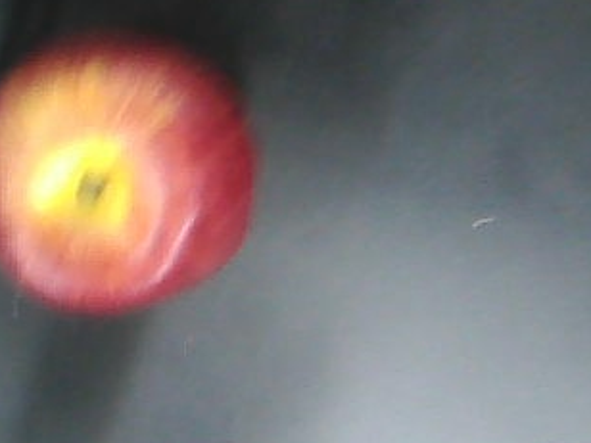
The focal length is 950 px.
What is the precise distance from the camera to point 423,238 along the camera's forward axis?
314 millimetres

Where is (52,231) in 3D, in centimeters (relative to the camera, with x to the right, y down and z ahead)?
(-6.2, 0.2, 24.2)

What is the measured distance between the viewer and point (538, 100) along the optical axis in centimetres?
31.2

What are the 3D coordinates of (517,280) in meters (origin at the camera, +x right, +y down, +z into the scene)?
(0.073, 0.020, 0.316)

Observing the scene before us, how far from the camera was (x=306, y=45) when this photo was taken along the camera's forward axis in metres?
0.31

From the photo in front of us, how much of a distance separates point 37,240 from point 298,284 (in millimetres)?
99

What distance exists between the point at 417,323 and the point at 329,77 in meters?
0.09

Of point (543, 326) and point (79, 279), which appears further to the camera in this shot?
point (543, 326)

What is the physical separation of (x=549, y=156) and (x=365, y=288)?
73 millimetres

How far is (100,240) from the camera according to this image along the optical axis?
0.24 metres

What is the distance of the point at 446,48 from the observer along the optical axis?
1.015ft

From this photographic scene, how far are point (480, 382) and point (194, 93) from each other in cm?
14.3

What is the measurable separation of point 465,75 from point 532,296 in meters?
0.08

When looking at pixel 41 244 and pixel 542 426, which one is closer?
pixel 41 244

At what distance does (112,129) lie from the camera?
237 mm

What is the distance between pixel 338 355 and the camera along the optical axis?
1.035 feet

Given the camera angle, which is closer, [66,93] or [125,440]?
[66,93]

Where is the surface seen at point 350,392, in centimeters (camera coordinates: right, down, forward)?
(1.9, 5.7, 31.7)

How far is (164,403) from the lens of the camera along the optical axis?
314 millimetres

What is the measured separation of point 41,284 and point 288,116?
0.10 m

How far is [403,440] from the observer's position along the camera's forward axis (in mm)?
319
